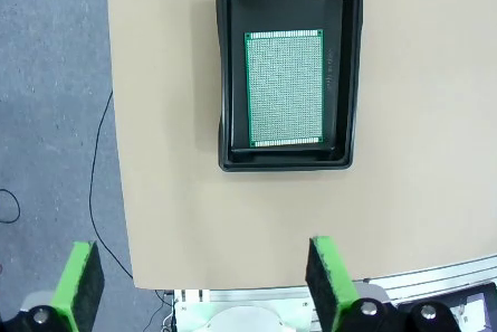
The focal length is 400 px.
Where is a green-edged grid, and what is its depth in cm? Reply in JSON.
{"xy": [285, 58], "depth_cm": 39.7}
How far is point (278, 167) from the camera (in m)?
0.40
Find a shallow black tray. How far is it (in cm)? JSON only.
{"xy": [252, 2], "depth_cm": 38.1}
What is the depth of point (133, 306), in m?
1.55
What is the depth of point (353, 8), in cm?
35.3
